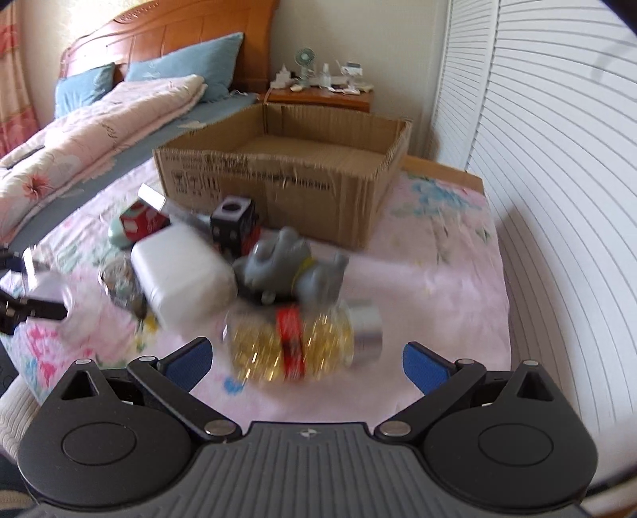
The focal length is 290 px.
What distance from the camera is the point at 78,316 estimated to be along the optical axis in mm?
212

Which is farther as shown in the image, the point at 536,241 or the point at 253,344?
the point at 536,241

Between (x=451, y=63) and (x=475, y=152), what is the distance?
673mm

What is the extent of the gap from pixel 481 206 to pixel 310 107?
0.30 m

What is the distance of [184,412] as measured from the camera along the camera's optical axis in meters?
0.06

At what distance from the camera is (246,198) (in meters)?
0.28

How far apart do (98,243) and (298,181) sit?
251 millimetres

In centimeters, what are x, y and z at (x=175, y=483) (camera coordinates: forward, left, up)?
(3.8, 2.3, -3.6)

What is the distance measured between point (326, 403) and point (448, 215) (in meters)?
0.27

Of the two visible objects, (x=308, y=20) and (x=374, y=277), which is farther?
(x=308, y=20)

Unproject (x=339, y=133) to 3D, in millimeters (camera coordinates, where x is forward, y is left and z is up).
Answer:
(434, -49, 221)

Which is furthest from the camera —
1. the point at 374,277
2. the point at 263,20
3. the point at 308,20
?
the point at 308,20

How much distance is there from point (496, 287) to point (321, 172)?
191mm

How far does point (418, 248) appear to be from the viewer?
28.1 centimetres

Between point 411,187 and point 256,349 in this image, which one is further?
point 411,187

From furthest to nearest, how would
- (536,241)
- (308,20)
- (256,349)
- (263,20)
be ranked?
(308,20) → (263,20) → (536,241) → (256,349)

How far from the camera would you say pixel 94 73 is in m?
1.15

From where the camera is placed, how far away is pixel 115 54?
3.818ft

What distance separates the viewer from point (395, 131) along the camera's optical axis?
0.40m

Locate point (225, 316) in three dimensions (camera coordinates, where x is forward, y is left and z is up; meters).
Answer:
(0.220, 0.064, -0.034)

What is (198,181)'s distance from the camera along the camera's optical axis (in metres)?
0.29

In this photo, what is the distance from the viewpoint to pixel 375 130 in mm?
407

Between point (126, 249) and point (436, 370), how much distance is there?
0.31 m
